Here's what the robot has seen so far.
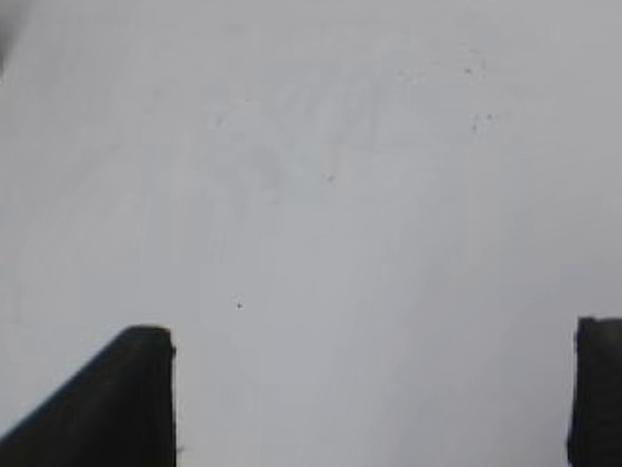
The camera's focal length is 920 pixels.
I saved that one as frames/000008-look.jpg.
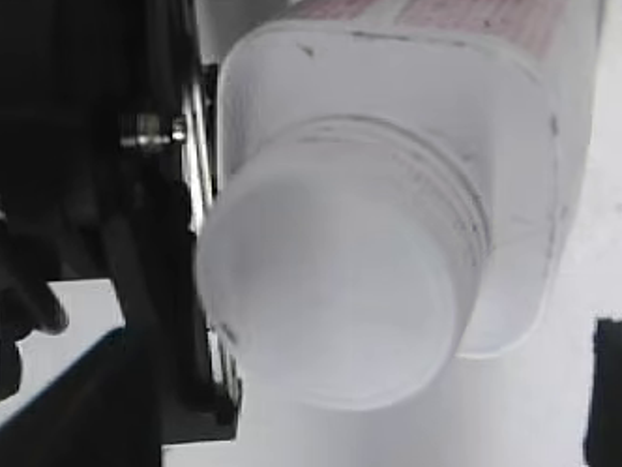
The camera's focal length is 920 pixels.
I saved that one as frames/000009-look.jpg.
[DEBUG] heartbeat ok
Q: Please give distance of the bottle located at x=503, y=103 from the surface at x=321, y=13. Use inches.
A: About 1.3in apart.
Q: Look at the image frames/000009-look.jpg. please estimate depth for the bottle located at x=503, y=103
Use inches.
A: 5.2in from the camera.
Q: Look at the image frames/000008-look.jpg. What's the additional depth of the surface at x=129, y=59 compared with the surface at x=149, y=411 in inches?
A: 14.9in more distance.
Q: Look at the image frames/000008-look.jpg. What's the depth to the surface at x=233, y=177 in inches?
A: About 17.1in.
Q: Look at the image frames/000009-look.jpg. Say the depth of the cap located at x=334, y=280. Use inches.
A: 4.7in from the camera.
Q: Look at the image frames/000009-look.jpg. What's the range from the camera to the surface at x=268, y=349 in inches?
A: 5.1in.
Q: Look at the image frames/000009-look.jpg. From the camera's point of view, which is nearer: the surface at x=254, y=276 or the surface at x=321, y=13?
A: The surface at x=254, y=276 is closer.
